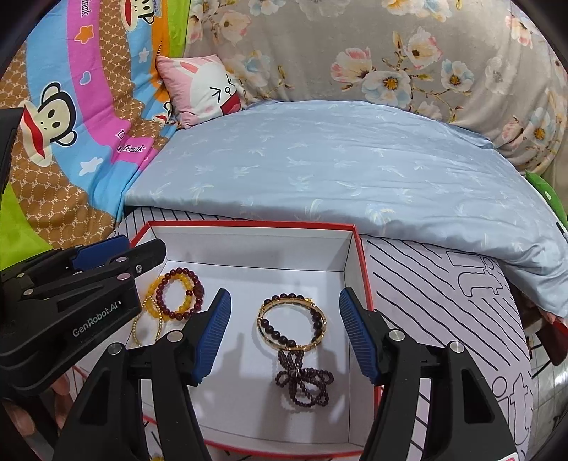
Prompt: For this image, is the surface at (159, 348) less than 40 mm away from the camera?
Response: No

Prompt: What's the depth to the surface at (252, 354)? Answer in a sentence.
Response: In camera coordinates, the surface at (252, 354) has a depth of 170 mm.

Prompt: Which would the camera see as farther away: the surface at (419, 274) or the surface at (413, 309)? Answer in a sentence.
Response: Out of the surface at (419, 274) and the surface at (413, 309), the one further from the camera is the surface at (419, 274).

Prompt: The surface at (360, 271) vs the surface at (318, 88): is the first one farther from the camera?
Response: No

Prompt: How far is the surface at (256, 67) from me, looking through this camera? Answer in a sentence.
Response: The photo places the surface at (256, 67) at a depth of 762 mm.

